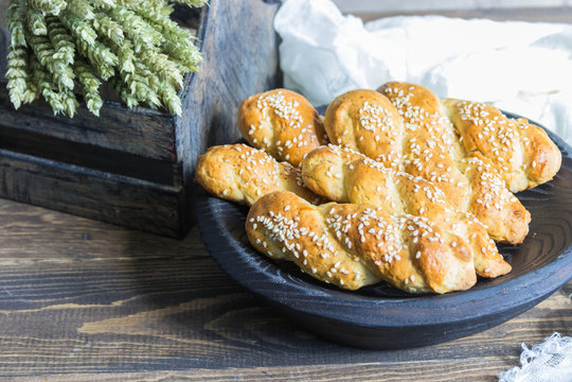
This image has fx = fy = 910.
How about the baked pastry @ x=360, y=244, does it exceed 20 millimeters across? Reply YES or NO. YES.
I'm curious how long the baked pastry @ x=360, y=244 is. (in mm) 130
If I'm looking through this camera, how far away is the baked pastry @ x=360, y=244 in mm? 508
